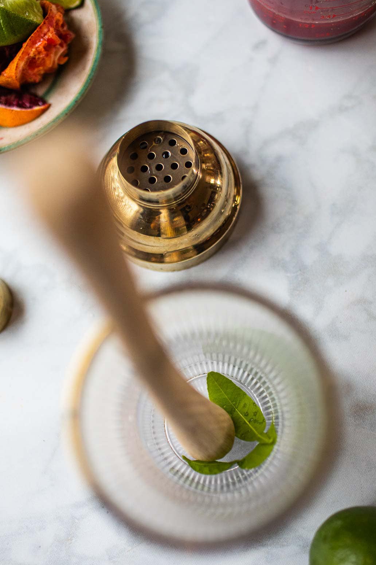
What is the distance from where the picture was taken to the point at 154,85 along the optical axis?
0.55 metres

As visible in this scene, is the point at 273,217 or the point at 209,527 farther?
the point at 273,217

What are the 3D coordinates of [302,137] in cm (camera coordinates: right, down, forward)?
(11, -14, 53)

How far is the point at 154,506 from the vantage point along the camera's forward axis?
43 cm

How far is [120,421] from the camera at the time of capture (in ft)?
1.49

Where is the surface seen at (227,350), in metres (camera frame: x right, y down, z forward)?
(0.04, 0.06, 0.47)

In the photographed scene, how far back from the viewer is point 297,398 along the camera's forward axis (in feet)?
1.52

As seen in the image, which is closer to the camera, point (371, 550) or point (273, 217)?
point (371, 550)

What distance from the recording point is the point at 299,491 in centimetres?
44

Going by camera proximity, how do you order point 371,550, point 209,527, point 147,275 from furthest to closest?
point 147,275, point 209,527, point 371,550

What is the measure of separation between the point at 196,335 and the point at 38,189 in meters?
0.22

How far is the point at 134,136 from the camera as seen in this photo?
0.45 metres

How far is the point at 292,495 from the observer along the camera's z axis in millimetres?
442

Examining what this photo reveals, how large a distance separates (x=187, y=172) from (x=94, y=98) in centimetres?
17

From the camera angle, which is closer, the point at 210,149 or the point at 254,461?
the point at 254,461

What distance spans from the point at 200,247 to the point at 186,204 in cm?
5

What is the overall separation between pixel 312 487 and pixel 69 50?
459 mm

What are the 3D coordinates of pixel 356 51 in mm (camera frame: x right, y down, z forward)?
(167, -228, 539)

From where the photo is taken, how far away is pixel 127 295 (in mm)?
338

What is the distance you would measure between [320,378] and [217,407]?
0.37ft

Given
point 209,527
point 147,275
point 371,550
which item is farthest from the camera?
point 147,275

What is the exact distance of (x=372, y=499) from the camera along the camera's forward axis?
45cm

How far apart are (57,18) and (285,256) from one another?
1.00 ft
